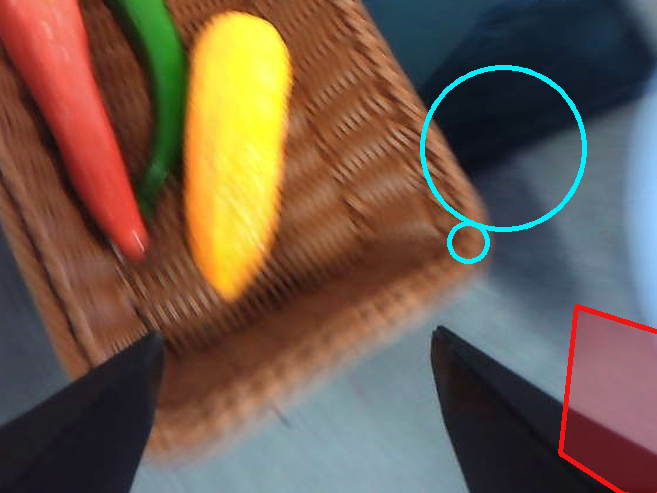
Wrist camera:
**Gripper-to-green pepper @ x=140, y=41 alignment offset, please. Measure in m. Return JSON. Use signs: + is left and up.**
{"left_m": 0.083, "up_m": 0.060}

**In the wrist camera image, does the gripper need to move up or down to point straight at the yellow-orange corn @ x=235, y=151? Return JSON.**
{"result": "up"}

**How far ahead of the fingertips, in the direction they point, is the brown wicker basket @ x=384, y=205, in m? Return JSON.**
{"result_m": 0.169}

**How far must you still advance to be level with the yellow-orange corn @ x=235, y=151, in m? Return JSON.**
{"result_m": 0.135}

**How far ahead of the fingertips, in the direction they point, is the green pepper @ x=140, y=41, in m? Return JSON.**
{"result_m": 0.183}

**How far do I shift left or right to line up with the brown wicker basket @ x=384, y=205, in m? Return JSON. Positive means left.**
{"left_m": -0.046}

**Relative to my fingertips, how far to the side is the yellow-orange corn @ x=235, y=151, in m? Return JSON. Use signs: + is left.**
{"left_m": 0.031}

